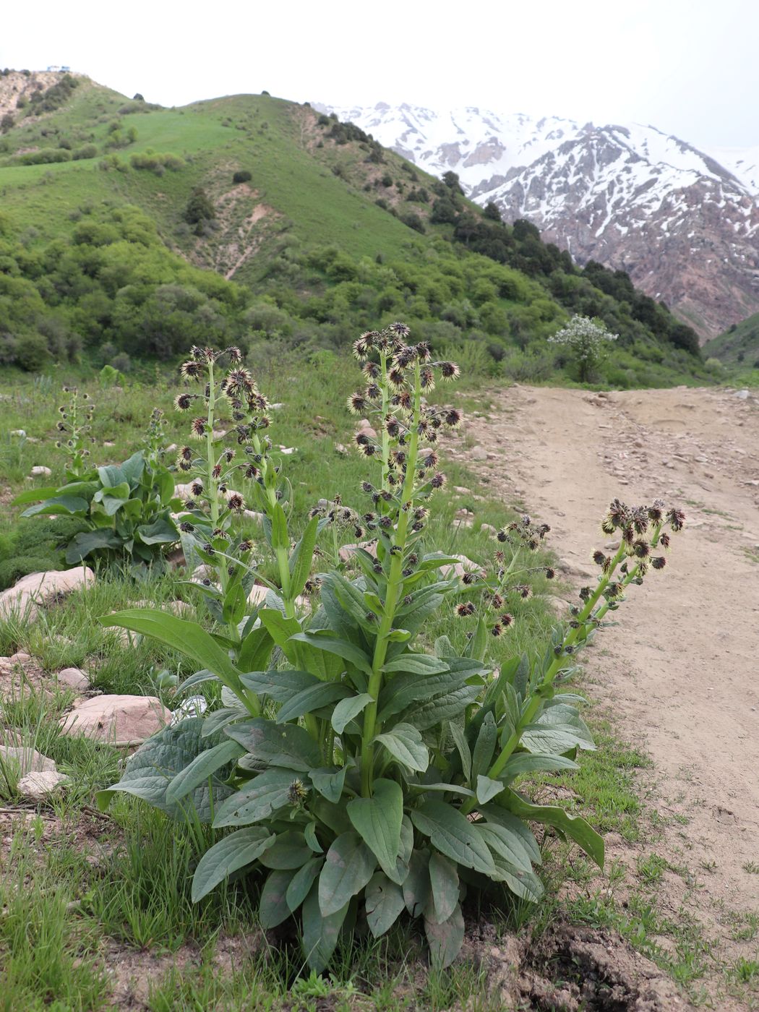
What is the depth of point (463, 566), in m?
5.084
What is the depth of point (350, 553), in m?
5.010
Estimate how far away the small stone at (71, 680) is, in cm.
329.9
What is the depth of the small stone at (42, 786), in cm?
233.0
